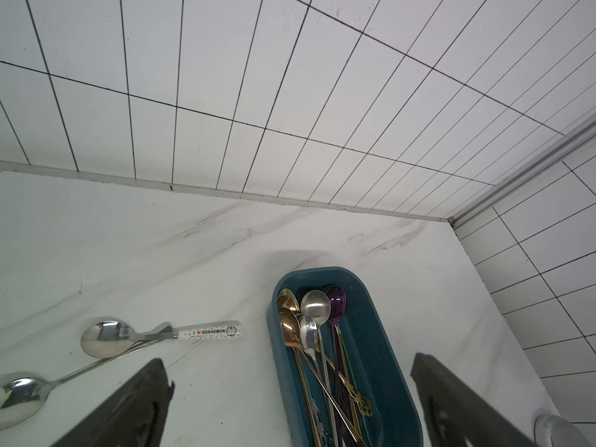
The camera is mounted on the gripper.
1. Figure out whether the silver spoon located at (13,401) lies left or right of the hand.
Left.
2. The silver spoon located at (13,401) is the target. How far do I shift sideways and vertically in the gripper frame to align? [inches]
Move 10 inches to the left and 6 inches down.
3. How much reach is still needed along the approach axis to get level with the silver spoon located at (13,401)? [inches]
Roughly 3 inches ahead of the tips.
